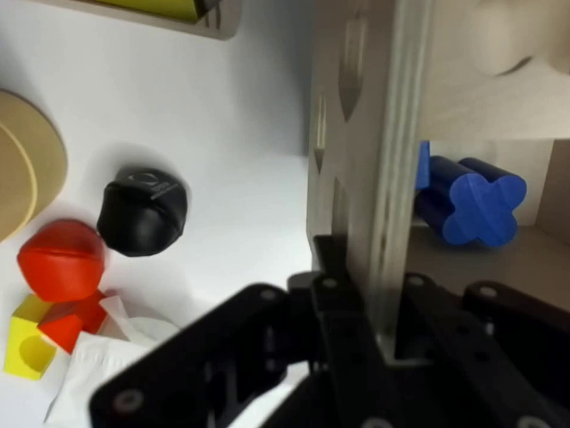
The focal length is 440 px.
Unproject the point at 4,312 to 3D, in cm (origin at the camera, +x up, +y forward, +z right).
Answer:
(-8.2, 35.4, -23.4)

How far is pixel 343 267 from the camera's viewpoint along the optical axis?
0.14m

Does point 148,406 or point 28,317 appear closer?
point 148,406

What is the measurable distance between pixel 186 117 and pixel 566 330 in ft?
0.81

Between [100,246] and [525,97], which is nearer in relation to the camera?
[525,97]

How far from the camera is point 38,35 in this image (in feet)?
0.87

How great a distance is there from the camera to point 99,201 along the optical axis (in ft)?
1.03

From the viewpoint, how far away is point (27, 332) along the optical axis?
1.073ft

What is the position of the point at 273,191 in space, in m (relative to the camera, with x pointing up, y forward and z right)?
(0.016, 0.317, -0.009)

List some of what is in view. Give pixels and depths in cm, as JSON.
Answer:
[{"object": "blue flower-shaped block", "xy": [481, 208], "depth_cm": 24.3}]

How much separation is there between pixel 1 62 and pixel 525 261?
0.34 meters

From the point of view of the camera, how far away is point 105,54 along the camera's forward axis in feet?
0.89

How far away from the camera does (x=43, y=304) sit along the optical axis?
341 millimetres

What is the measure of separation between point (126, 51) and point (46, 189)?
0.10 metres

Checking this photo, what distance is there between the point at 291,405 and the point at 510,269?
0.614 ft

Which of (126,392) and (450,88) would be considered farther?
(450,88)

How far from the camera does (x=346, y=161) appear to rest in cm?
13.6

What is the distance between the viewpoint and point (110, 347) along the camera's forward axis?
295 mm
